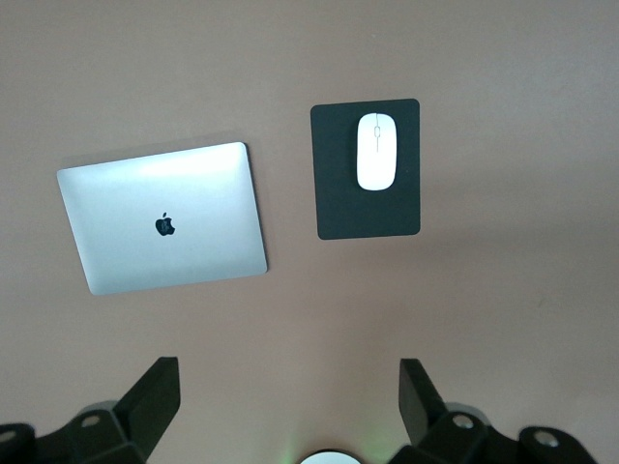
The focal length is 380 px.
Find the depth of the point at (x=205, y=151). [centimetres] Around 57.5 cm.
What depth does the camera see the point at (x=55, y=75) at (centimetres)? Around 56.1 cm.
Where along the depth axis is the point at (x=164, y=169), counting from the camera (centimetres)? Around 58.3 cm.
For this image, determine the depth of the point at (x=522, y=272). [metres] Around 0.617 m.
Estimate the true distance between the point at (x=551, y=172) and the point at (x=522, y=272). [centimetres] Around 16.5 cm.
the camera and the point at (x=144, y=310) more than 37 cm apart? Yes.
